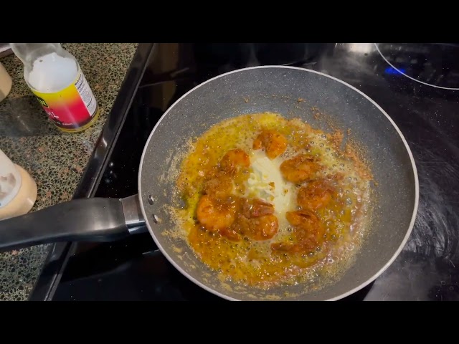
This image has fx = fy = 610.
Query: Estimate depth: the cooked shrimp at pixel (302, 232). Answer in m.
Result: 0.583 m.
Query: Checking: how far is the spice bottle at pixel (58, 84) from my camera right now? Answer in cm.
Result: 60.6 cm.
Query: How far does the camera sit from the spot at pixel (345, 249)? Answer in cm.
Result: 57.8 cm.
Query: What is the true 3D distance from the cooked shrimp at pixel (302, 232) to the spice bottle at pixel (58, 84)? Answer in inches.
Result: 11.1 in.
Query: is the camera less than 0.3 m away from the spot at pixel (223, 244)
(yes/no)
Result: No.
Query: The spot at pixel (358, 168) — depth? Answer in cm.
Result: 62.5 cm.
